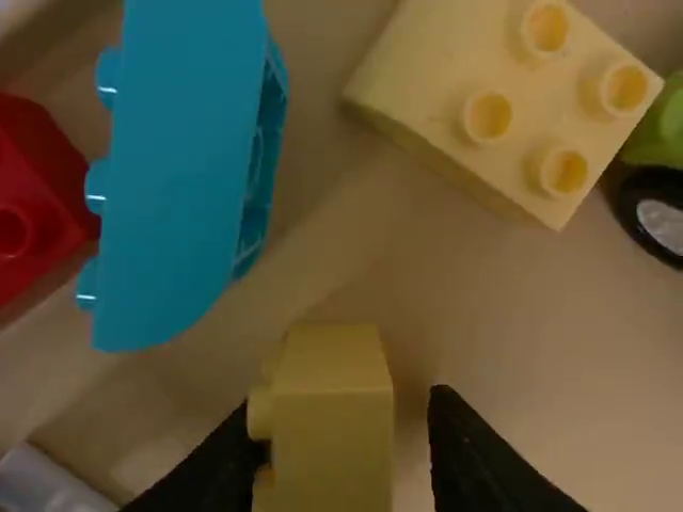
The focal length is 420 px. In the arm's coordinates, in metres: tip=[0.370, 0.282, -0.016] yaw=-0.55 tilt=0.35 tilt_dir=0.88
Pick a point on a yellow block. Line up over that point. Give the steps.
Yellow block: pixel (332, 427)
Spot straight below the gripper: (352, 411)
Error right in the image ≈ -0.005 m
Error up in the image ≈ 0.012 m, ignoring height (the point only appears below the landing spot because of the viewpoint)
Image right, in the arm's axes = (cos(yaw), sin(yaw)) = (cos(-0.55), sin(-0.55)) = (0.853, -0.523)
Image up, in the arm's axes = (-sin(yaw), cos(yaw)) = (0.523, 0.853)
Move = error right × image right + error up × image up = -0.005 × (0.853, -0.523) + 0.012 × (0.523, 0.853) = (0.002, 0.013) m
Target = tip + move = (0.370, 0.282) + (0.002, 0.013) = (0.372, 0.295) m
Length of the move = √(0.002² + 0.013²) = 0.013 m
Lined up before moving (within 0.02 m)? 0.013 < 0.02, so yes
